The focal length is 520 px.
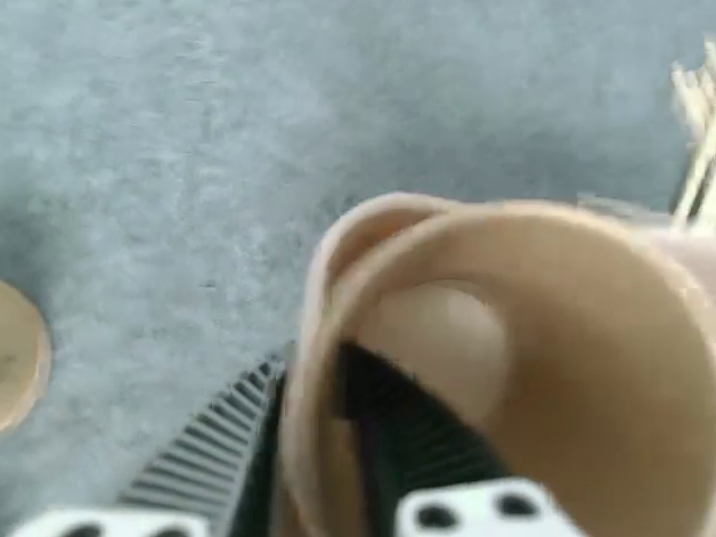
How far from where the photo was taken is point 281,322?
23.0 cm

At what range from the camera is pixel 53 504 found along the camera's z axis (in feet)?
0.77

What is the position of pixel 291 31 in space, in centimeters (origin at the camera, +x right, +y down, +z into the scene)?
(-3.1, -10.9, 23.7)

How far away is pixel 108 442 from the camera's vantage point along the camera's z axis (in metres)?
0.23

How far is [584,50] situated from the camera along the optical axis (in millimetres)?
221

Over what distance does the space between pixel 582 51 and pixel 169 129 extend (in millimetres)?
186

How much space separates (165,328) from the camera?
0.772 ft

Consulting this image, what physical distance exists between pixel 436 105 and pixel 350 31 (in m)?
0.05

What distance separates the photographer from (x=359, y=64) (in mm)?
231

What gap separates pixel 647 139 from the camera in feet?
0.71

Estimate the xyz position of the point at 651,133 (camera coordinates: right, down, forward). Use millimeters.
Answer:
(121, -56, 217)

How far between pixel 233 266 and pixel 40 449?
0.400ft

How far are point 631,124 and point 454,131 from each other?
72 mm

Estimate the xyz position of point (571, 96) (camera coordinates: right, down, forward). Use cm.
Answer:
(9.0, -7.3, 22.1)

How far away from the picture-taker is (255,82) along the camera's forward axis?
23.8 centimetres

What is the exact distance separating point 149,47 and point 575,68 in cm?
19.3

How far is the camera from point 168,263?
0.778ft

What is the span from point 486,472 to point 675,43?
0.705ft
